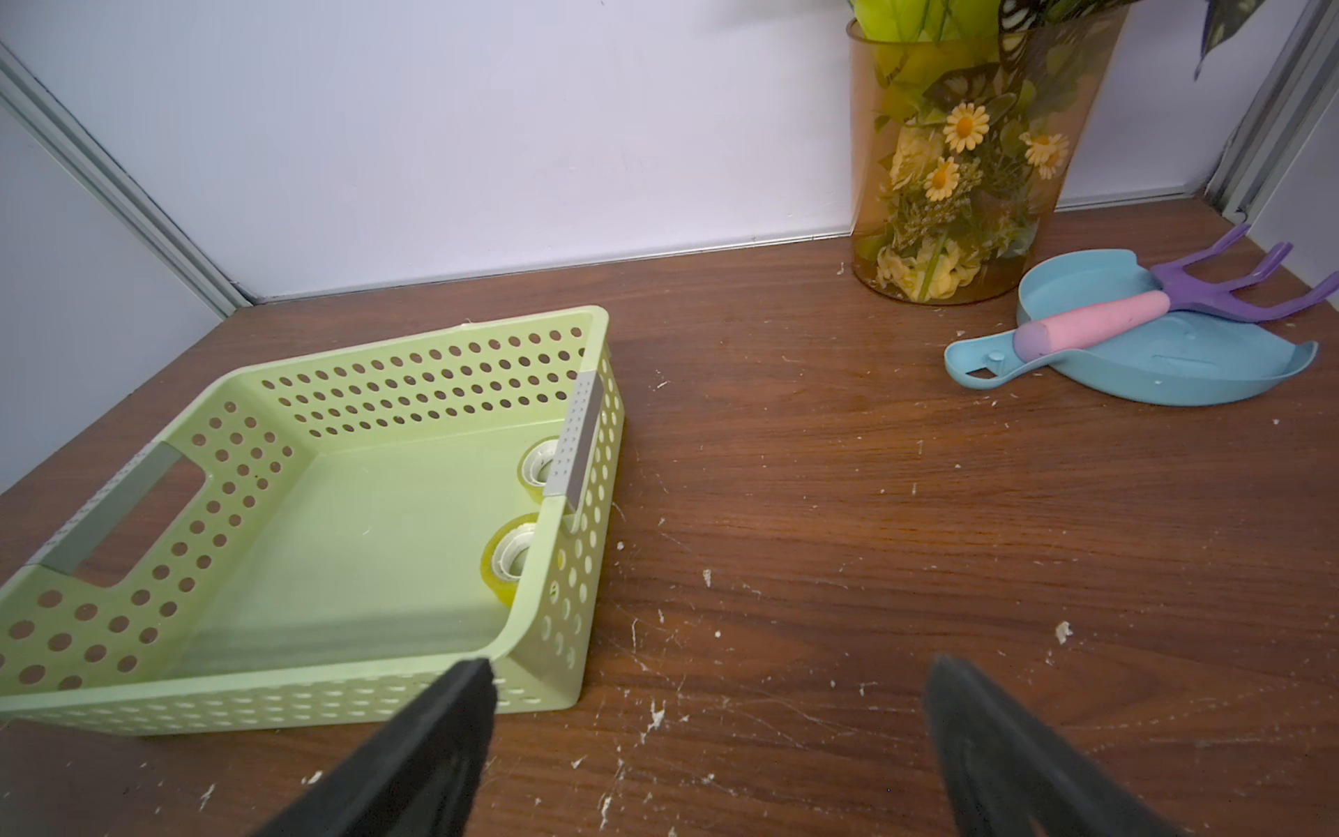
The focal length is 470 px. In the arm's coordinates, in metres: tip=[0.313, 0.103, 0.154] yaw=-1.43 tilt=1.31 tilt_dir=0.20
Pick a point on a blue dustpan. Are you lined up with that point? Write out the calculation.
Blue dustpan: at (1192, 358)
Where the gripper would land if lowered straight down: (779, 833)
Gap right in the picture: about 0.284 m
Gap up in the picture: about 0.207 m
Picture right, in the arm's axes = (cos(yaw), sin(yaw)) = (cos(-1.43), sin(-1.43)) = (0.140, -0.990)
Picture up, in the arm's axes = (-sin(yaw), cos(yaw)) = (0.990, 0.140)
Move = gap right * picture right + gap up * picture up = 0.284 * (0.140, -0.990) + 0.207 * (0.990, 0.140) = (0.245, -0.252) m
Target = tip + move = (0.313, 0.103) + (0.245, -0.252) = (0.558, -0.149) m
Distance to move = sqrt(0.245^2 + (-0.252)^2) = 0.351 m
Lined up (within 0.02 m)? 0.351 >= 0.02, so no
